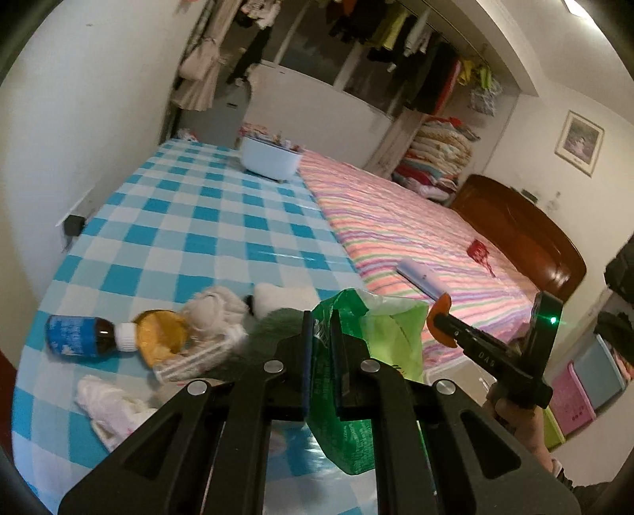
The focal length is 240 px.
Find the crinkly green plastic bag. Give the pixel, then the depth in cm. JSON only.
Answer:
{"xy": [356, 441], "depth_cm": 9.7}

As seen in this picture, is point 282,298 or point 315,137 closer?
point 282,298

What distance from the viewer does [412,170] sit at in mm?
2551

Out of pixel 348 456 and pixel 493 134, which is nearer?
pixel 348 456

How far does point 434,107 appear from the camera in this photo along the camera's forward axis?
76.91 inches

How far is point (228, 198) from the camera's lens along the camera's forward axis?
54.5 cm

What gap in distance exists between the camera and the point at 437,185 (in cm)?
237.4

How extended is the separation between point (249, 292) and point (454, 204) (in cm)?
271.6

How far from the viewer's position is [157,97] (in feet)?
2.740

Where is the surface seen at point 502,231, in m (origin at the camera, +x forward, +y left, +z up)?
(1.834, -1.758, 0.280)

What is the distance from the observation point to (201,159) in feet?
2.279

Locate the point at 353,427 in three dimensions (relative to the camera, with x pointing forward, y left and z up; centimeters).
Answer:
(9.8, -1.7, -8.1)

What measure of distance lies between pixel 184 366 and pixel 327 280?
0.991ft

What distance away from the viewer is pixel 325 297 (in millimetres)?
403

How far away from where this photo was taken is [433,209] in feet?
5.597

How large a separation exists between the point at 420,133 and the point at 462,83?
88.2 cm

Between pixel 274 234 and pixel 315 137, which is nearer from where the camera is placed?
pixel 274 234

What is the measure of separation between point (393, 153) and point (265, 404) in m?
3.071
